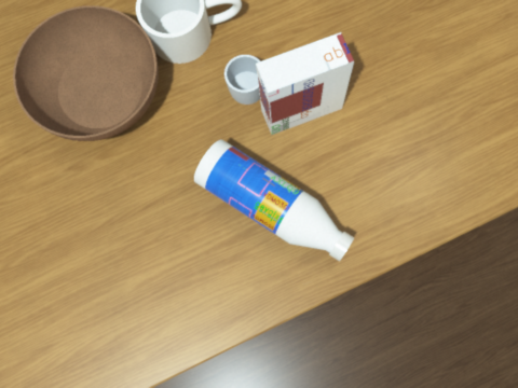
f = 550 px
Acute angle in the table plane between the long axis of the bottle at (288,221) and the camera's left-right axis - 34 deg
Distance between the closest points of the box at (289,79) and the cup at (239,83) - 12 millimeters
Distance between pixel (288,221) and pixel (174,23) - 298 millimeters
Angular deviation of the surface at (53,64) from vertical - 43 deg
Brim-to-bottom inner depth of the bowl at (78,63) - 51 millimeters
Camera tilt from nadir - 13 deg
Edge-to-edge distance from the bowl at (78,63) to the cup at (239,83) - 74 millimeters
